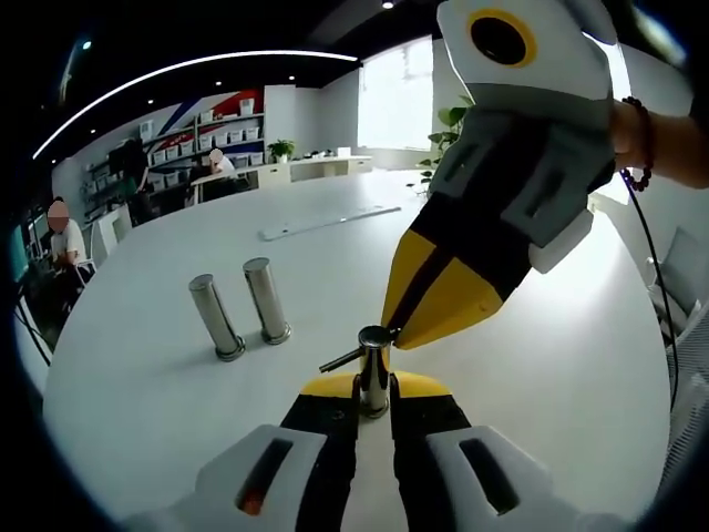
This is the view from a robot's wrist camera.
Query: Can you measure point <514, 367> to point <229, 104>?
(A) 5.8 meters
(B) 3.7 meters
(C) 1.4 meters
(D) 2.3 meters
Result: A
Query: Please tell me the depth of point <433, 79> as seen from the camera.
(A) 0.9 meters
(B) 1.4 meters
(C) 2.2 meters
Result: C
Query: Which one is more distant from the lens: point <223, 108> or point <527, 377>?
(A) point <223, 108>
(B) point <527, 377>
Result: A
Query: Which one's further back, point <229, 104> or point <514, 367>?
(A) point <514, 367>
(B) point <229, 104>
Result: B
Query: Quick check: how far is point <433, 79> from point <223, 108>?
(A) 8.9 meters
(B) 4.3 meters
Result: B
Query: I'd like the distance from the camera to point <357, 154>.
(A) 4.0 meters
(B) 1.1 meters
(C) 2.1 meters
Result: A
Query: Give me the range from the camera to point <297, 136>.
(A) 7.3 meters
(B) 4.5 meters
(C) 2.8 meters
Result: B
